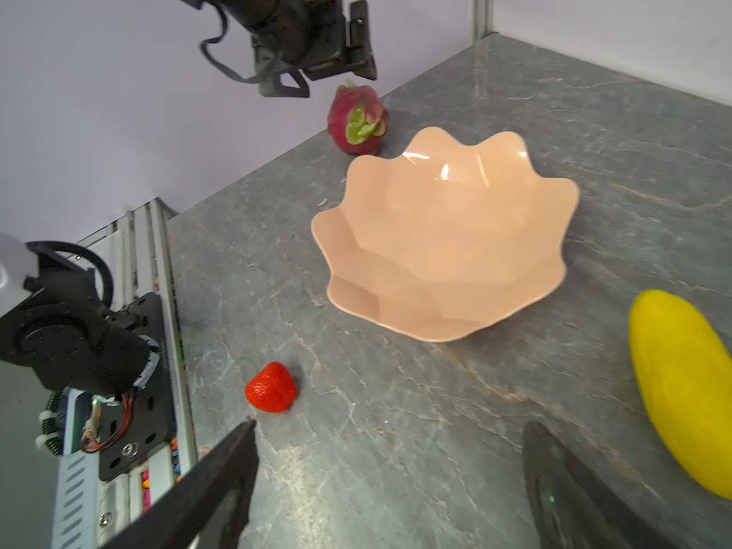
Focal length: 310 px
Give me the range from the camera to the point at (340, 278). 304 mm
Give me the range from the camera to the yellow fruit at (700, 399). 178 mm
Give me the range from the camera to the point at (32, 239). 544 mm
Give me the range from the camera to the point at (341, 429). 280 mm
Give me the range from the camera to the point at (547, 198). 280 mm
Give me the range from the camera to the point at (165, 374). 358 mm
